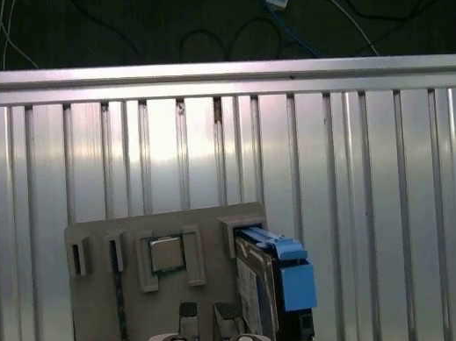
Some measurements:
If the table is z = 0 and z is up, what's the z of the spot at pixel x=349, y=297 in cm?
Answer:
Its height is 0.0 centimetres.
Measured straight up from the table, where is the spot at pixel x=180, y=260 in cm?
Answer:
It's 1.6 centimetres up.
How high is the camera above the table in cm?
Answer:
The camera is at 36.9 centimetres.
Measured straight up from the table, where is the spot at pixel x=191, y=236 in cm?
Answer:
Its height is 1.6 centimetres.
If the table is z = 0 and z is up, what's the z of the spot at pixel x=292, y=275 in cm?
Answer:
Its height is 16.1 centimetres.
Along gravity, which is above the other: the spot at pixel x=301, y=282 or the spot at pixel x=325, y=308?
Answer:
The spot at pixel x=301, y=282 is higher.
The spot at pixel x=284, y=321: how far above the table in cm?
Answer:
Its height is 15.7 centimetres.
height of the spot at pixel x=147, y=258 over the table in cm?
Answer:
Its height is 1.7 centimetres.
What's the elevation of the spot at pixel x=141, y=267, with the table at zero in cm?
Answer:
It's 1.9 centimetres up.
